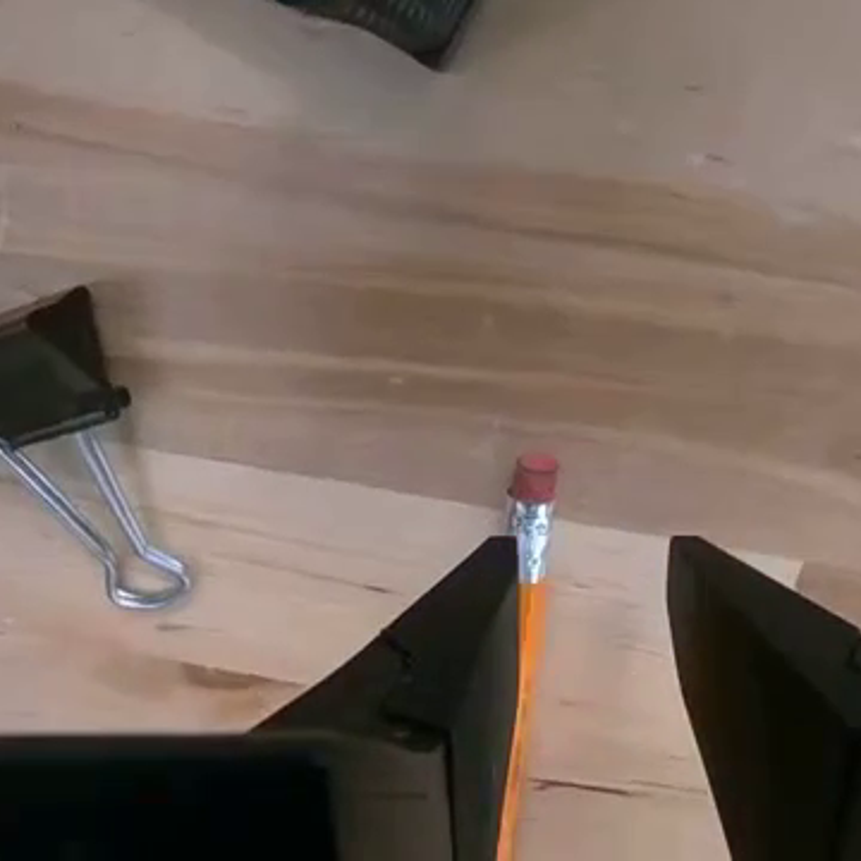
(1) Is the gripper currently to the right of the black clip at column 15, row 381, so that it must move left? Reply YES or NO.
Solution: YES.
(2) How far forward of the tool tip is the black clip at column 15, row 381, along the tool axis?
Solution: That'd be 13 millimeters.
